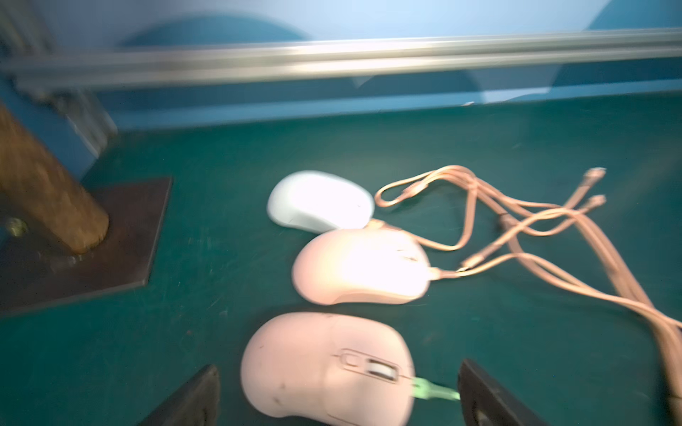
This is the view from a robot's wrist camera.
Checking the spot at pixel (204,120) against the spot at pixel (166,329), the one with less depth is the spot at pixel (166,329).
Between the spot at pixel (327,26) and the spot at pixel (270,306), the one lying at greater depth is the spot at pixel (327,26).
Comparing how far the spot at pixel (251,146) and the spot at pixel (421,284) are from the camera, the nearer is the spot at pixel (421,284).
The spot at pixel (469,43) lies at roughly 0.344 m from the camera.
